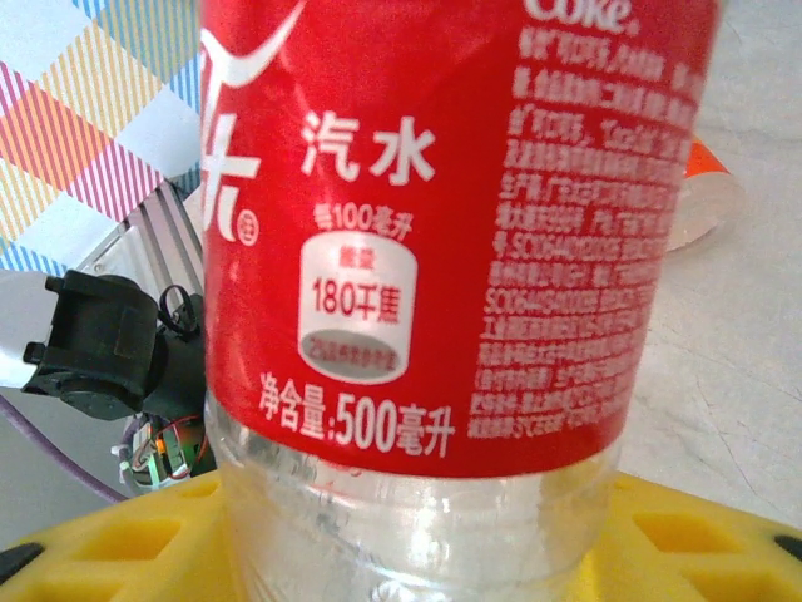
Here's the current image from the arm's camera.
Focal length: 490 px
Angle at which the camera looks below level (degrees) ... 53
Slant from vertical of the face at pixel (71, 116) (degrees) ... 1
